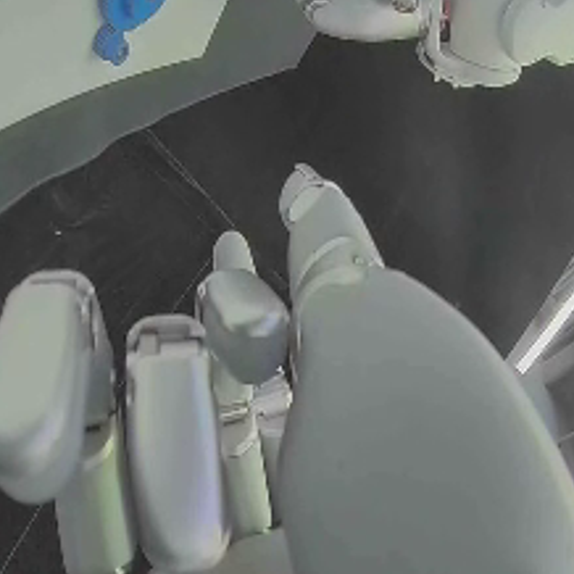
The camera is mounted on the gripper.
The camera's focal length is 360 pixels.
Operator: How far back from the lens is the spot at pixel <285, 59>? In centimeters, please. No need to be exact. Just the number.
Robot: 67
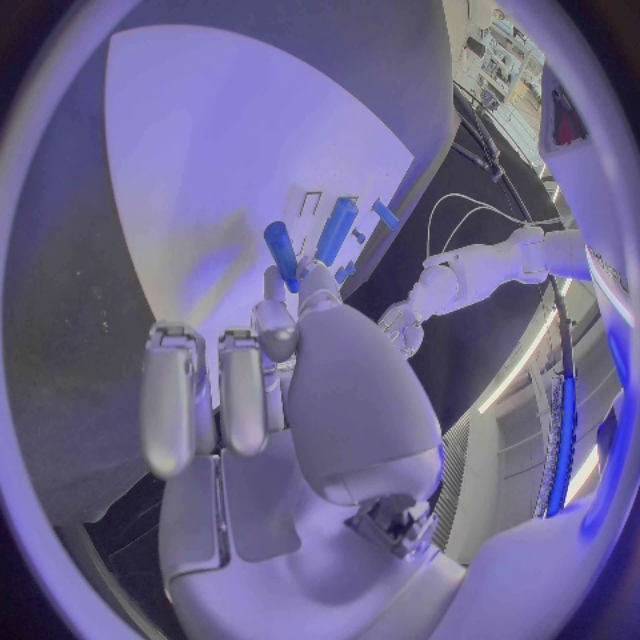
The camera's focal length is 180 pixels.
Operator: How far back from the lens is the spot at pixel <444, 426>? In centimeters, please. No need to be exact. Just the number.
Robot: 92
